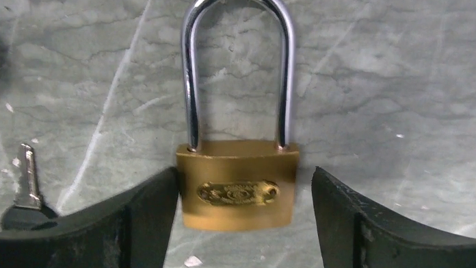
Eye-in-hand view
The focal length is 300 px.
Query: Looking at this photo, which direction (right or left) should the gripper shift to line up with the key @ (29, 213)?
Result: left
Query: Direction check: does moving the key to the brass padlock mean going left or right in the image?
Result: right
